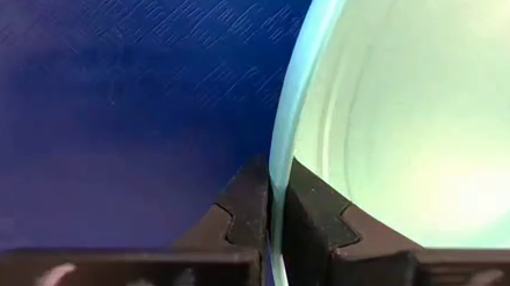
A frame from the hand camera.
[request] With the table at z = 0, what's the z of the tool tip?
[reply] Roughly 3.5 cm.
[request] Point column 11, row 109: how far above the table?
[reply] Roughly 0.0 cm.
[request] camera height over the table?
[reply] Roughly 12.6 cm.
